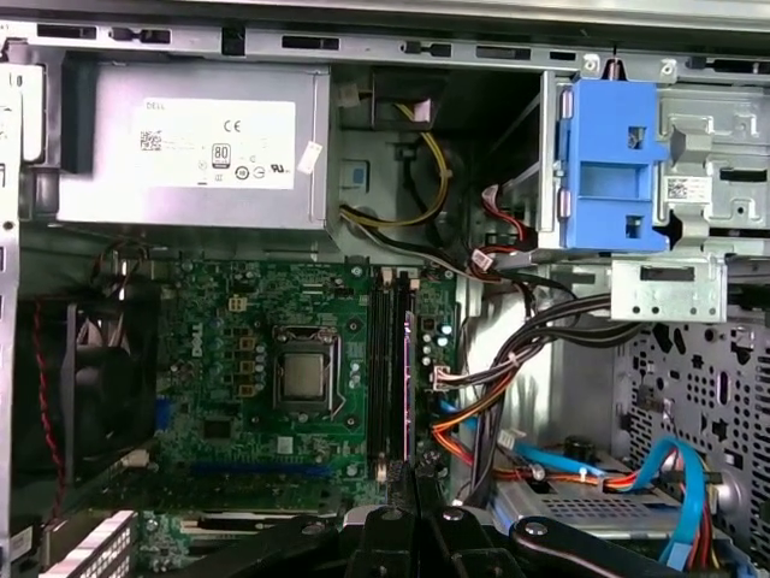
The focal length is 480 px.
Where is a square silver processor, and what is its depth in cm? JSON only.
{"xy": [303, 372], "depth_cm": 36.9}
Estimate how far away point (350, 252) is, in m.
0.39
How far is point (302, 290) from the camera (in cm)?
37.5
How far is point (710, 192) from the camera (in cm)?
23.7
